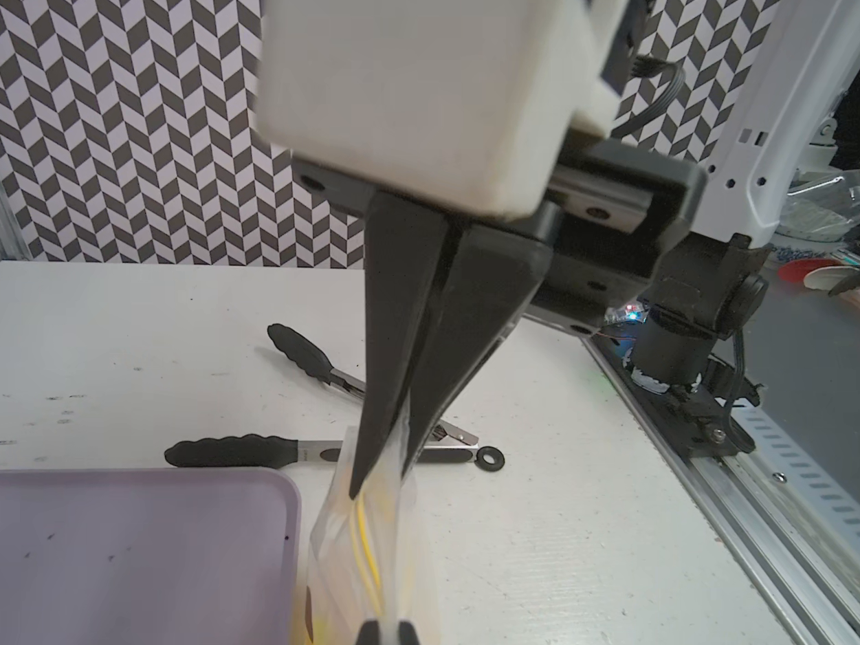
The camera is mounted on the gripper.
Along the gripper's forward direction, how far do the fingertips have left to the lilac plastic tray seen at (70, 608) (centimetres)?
11.5cm.

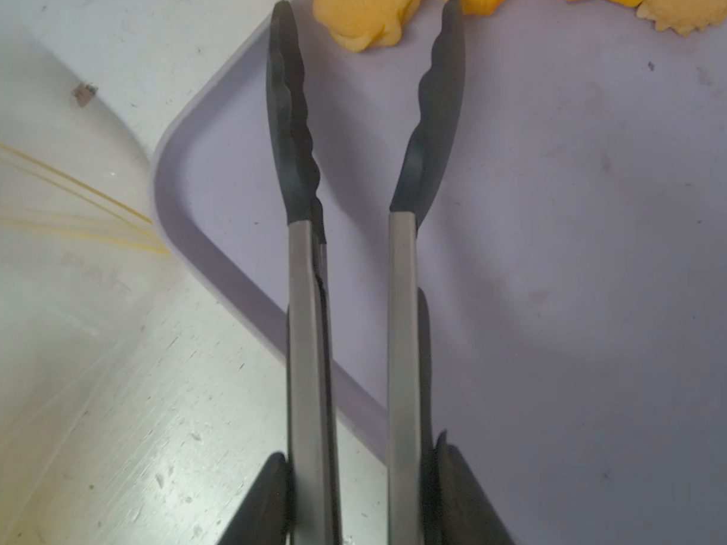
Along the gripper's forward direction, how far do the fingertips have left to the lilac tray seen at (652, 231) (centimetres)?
7.5cm.

